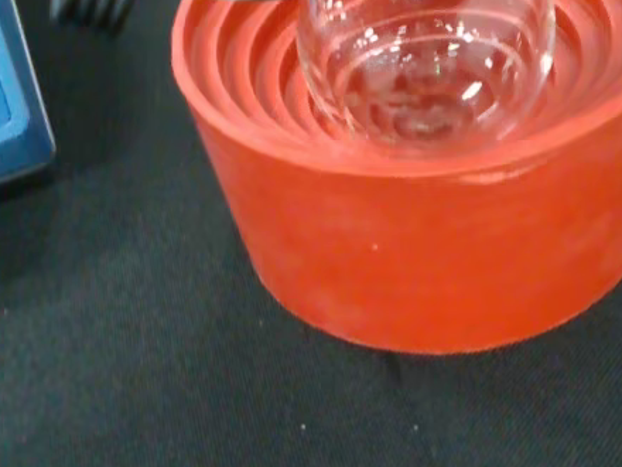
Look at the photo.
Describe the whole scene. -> A clear, rounded glass vessel sits in a thick red holder with concentric stepped rings. The holder rests on a dark, cloth-like surface. Part of a blue object shows at the left edge, and a dark pronged shape is at the top left.
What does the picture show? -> The picture shows a clear round-bottomed glass vessel resting in a red ringed holder on a dark surface, with part of a blue object at the left.
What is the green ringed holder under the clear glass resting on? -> The holder is red, not green; it rests on a dark surface.
The spot at [608, 119] from the stand at [453, 232], distance? No need to be exact. -> 3cm.
What's the depth to the spot at [481, 146]? No need to be exact. -> 16cm.
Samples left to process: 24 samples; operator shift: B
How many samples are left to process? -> 24 samples
the stand at [453, 232] further than 26cm from cam -> No.
